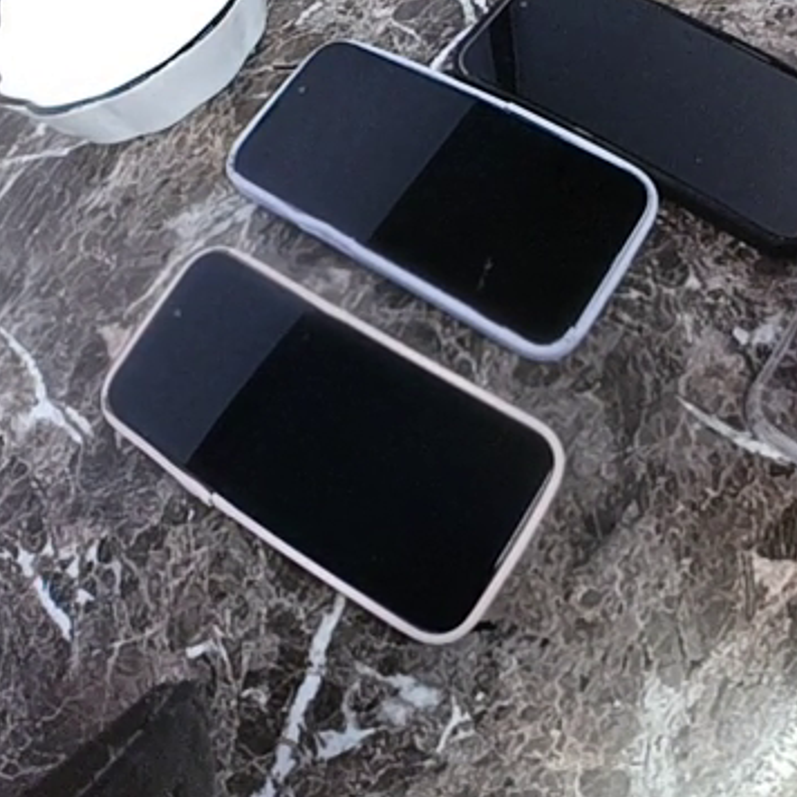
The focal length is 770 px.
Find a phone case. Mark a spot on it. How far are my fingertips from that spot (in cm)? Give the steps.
Where the fingertips would meet: pixel (512, 730), depth ≈ 9.2 cm
Phone case: pixel (191, 486), depth ≈ 22.9 cm
Forward = object depth - fingertip depth = 22.9 - 9.2 = 13.7 cm
Right of the fingertips ≈ -9.9 cm
Down from the fingertips ≈ -0.2 cm
Straight-line distance = √(forward² + right² + down²) = √(13.7² + (-9.9)² + (-0.2)²) = 16.9 cm
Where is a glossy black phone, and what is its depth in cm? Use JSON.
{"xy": [748, 142], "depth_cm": 26.2}
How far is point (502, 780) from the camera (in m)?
0.20
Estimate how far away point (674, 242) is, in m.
0.26
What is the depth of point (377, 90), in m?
0.28
